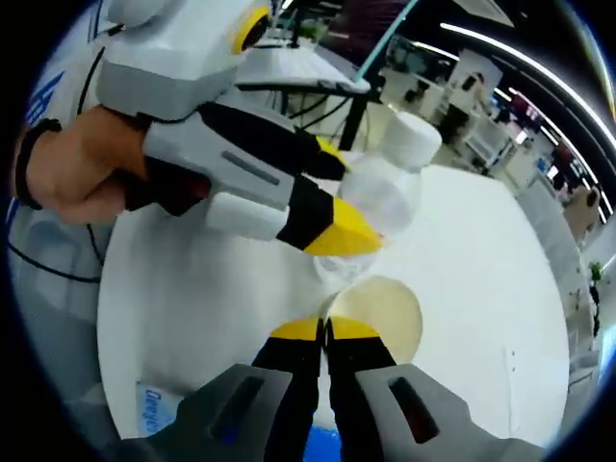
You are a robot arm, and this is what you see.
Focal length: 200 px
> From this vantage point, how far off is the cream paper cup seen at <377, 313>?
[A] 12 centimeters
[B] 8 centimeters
[A] 12 centimeters
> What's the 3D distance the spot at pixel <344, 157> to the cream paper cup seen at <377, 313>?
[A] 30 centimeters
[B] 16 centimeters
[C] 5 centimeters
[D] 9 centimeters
[A] 30 centimeters
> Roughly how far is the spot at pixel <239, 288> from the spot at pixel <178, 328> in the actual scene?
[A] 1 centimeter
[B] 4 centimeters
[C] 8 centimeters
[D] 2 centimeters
[C] 8 centimeters
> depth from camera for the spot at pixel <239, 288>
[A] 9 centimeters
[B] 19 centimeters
[B] 19 centimeters
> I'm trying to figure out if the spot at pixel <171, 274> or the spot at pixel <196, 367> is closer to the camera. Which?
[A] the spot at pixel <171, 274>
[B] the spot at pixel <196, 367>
[B] the spot at pixel <196, 367>
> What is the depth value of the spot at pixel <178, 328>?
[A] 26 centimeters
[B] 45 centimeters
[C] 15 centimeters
[C] 15 centimeters
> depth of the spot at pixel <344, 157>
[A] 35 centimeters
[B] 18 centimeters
[A] 35 centimeters
